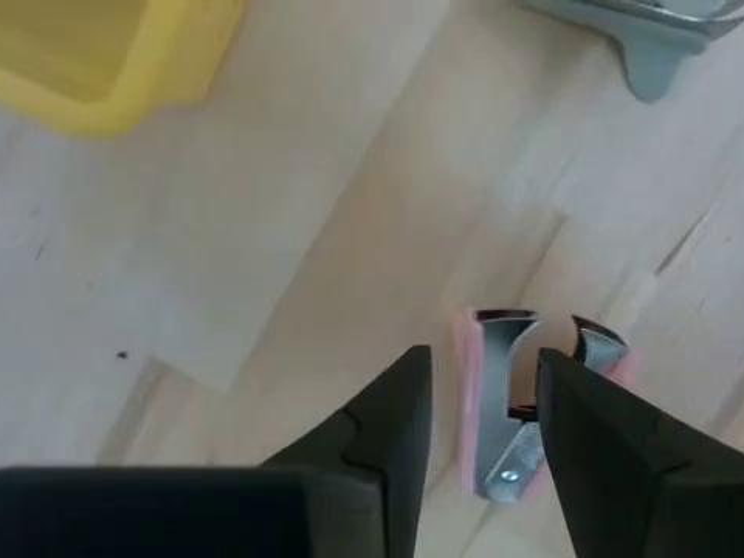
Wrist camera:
**Would you be wrong to say the pink staple remover at (495, 409) is in neither the centre nor the right of the picture?**
yes

**Trimming the picture strip by strip from its bottom, does the pink staple remover at (495, 409) survive longer than the grey remover at (647, 30)?**
no

**To bring the grey remover at (647, 30) into the middle of the view after focusing on the pink staple remover at (495, 409), should I tell the operator to pan right or left?**
right

**Sliding the grey remover at (647, 30) straight sideways out of the frame, which way is the shorter trip, right or left?**
right

